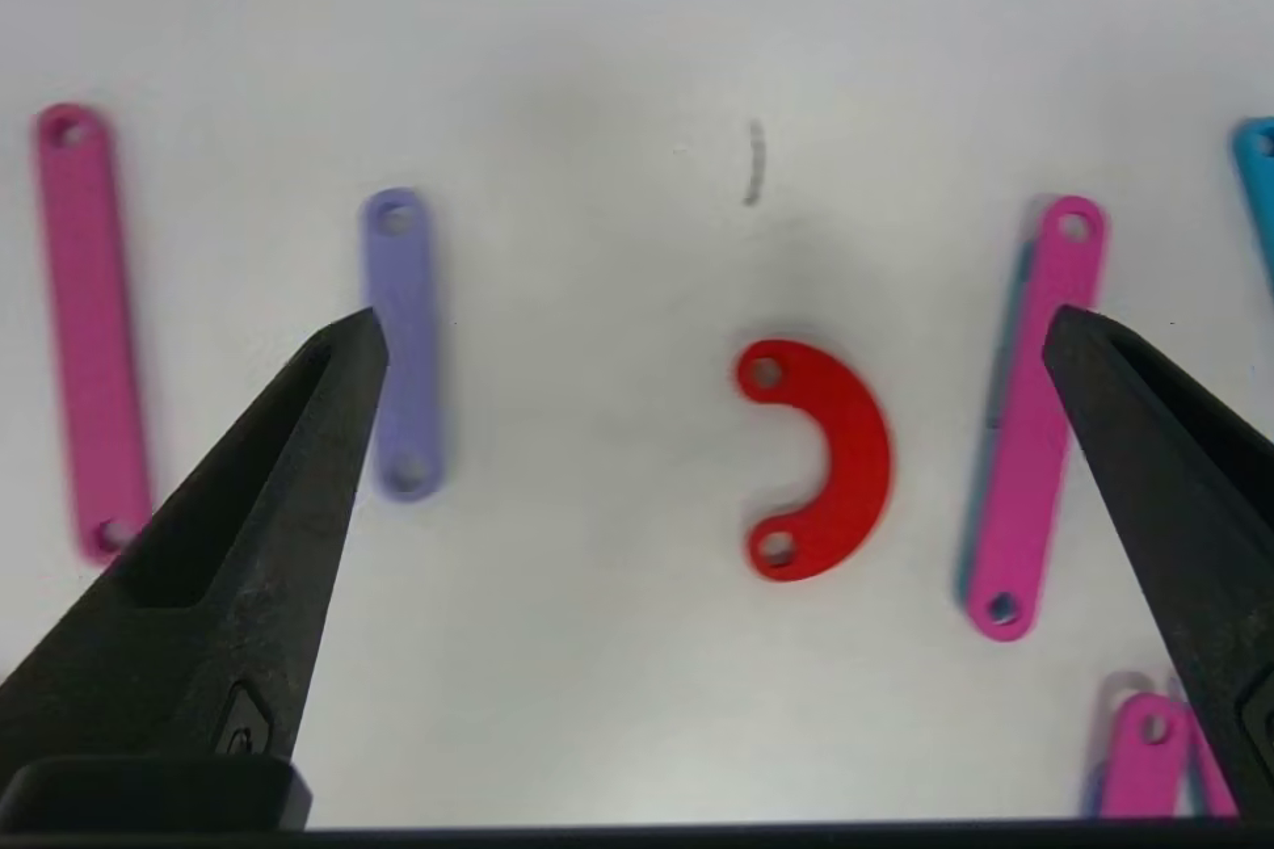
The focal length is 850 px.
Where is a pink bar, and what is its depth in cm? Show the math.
Pixel: (74, 138)
Opposite edges: (55, 336), (128, 328)
Size in pixels = sqrt((128 - 55)^2 + (336 - 328)^2) = 73 px
Actual size: about 2.0 cm
Distance from the camera = focal length * actual size / size in pixels = 850 * 2.0 / 73 = 23.3 cm
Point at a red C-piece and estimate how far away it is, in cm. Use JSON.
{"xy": [791, 374], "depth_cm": 24.6}
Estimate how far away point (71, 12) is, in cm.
25.2
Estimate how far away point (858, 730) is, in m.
0.242
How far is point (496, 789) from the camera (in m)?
0.234
